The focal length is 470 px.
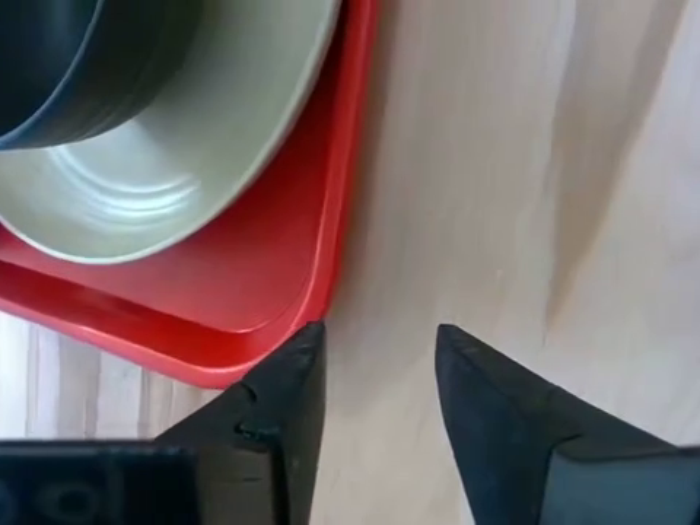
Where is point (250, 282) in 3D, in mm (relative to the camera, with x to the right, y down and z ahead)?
(-44, 9, 210)

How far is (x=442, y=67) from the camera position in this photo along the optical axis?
17.4cm

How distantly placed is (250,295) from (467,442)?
14.2 centimetres

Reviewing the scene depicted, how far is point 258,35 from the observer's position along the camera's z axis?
0.192 m

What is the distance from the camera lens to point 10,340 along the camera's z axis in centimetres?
28.5

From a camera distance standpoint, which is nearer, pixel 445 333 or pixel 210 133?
pixel 445 333

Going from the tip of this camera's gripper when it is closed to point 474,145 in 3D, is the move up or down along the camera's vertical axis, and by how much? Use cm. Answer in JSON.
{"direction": "up", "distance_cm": 6.3}

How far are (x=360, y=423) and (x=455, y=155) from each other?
0.381ft

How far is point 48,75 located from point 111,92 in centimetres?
6.8

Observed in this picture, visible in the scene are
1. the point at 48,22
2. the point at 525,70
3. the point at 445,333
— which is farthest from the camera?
the point at 48,22

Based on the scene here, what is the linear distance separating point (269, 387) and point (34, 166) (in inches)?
9.14

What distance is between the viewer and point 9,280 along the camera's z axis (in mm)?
267

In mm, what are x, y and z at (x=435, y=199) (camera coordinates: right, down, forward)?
(32, -24, 180)

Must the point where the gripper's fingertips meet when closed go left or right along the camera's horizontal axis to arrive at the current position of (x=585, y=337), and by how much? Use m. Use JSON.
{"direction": "right", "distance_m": 0.073}

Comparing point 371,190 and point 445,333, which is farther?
point 371,190

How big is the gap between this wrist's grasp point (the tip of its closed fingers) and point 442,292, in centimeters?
7.9

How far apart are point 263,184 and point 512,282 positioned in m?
0.109

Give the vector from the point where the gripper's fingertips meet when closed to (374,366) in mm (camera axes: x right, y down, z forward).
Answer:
(1, 23, 86)

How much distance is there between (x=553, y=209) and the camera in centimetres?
16.4

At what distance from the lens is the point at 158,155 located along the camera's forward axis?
21.7 centimetres

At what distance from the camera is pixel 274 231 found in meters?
0.203

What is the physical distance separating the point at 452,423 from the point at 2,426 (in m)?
0.323

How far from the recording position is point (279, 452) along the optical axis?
0.061 meters

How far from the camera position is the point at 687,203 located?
0.149m

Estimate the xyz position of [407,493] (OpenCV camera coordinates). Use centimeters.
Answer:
(2.4, 9.6, 19.5)

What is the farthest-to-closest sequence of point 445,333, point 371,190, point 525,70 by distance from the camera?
point 371,190
point 525,70
point 445,333

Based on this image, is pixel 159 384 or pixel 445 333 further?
pixel 159 384
